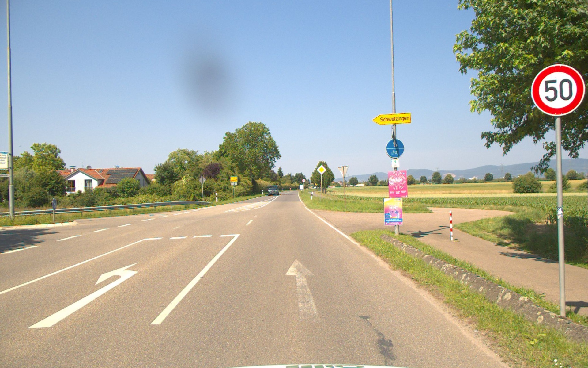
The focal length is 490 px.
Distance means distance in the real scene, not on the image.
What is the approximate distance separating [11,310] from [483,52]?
10031 millimetres

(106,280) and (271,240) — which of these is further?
(271,240)

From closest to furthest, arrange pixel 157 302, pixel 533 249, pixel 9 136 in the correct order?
pixel 157 302 < pixel 533 249 < pixel 9 136

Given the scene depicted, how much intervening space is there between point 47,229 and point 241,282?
1830cm

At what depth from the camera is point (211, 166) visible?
79.2 m

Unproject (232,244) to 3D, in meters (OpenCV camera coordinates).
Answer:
(-1.74, 1.59, 13.02)

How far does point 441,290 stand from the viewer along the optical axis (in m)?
6.98

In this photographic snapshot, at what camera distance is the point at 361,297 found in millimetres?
6746

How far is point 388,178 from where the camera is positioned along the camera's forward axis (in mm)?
16252

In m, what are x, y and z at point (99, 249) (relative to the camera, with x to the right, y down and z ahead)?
(-5.41, 1.78, 13.43)

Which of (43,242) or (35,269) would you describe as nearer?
(35,269)

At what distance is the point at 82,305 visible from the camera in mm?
6493

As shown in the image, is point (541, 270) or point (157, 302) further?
point (541, 270)

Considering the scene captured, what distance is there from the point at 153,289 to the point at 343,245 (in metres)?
6.07

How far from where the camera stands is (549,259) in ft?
41.2

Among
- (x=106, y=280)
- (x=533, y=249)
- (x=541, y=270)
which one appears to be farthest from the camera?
(x=533, y=249)

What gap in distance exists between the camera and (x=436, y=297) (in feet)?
22.0

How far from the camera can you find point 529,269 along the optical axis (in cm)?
1093

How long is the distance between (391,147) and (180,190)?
61129 millimetres

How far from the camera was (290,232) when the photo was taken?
52.8ft

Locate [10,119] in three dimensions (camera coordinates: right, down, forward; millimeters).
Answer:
(-14966, -3052, 25638)

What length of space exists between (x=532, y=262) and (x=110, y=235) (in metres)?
14.0

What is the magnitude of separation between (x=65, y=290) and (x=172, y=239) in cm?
735
